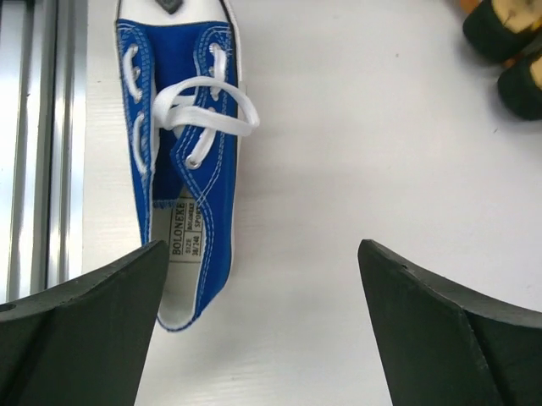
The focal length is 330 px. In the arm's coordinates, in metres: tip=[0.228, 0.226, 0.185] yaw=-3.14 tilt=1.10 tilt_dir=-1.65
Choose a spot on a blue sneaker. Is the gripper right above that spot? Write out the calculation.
Blue sneaker: at (187, 103)
Going straight down, the gripper lands at: (235, 266)
Offset right in the image ≈ -0.040 m
Offset up in the image ≈ 0.088 m
Image right, in the arm's axes = (cos(yaw), sin(yaw)) = (cos(-3.14), sin(-3.14)) = (-1.000, -0.002)
Image up, in the arm's axes = (-sin(yaw), cos(yaw)) = (0.002, -1.000)
Move = offset right × image right + offset up × image up = -0.040 × (-1.000, -0.002) + 0.088 × (0.002, -1.000) = (0.040, -0.088) m
Goal = tip + move = (0.228, 0.226) + (0.040, -0.088) = (0.268, 0.138) m
Distance to move = √(0.040² + (-0.088)²) = 0.097 m
Lined up (within 0.02 m)? 0.097 ≥ 0.02, so no
